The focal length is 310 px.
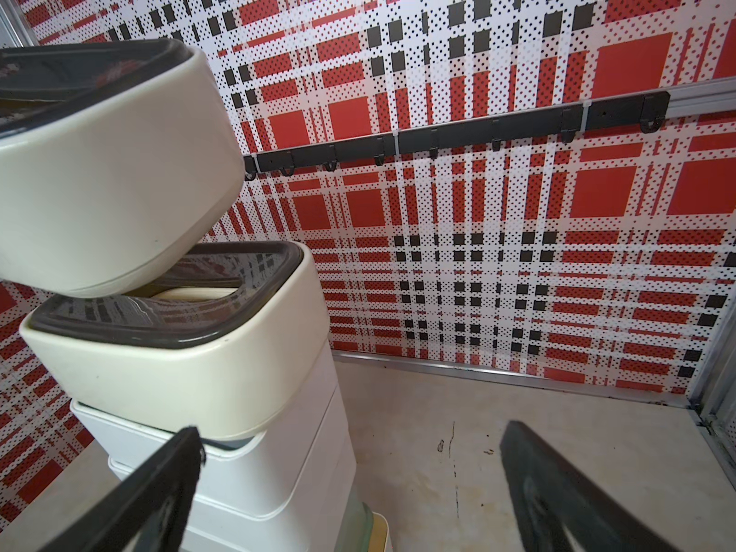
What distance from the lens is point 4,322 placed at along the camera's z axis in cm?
55.0

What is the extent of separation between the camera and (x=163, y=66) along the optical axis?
0.446 feet

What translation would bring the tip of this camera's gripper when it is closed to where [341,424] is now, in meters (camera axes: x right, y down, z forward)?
(-0.019, 0.079, 0.192)

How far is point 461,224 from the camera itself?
0.56m

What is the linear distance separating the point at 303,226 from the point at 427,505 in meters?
0.50

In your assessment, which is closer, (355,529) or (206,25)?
(355,529)

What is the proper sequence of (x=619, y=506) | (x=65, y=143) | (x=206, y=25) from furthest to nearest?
(x=206, y=25), (x=65, y=143), (x=619, y=506)

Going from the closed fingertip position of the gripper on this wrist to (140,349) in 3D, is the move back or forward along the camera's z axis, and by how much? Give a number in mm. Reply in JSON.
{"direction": "forward", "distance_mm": 50}

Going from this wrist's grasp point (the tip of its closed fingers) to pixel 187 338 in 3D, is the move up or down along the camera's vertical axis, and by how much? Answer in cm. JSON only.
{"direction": "up", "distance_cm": 2.1}

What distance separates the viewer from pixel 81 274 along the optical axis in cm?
13.5

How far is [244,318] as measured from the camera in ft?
0.50

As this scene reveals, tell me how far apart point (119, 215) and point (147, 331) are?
0.191ft

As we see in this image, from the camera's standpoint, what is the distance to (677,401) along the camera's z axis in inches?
22.93

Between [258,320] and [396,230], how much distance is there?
0.47m

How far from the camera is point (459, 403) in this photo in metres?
0.62

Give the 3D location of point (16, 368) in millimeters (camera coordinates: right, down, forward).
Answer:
(-706, 173, 568)

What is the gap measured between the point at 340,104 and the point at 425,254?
0.962 ft

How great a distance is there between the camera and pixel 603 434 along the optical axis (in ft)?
1.76

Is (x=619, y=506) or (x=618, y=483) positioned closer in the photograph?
(x=619, y=506)

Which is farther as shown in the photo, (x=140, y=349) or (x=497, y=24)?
(x=497, y=24)

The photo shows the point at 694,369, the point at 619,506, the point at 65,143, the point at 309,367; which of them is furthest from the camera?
the point at 694,369

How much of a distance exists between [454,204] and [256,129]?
0.37m

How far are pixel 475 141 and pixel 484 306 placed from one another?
0.31 meters

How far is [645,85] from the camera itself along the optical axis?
39.9cm

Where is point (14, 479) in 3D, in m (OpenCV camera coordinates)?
(-0.705, 0.377, 0.566)

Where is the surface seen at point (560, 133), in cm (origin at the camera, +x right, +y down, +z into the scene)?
(24.5, -17.1, 41.4)

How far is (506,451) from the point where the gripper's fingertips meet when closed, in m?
0.05
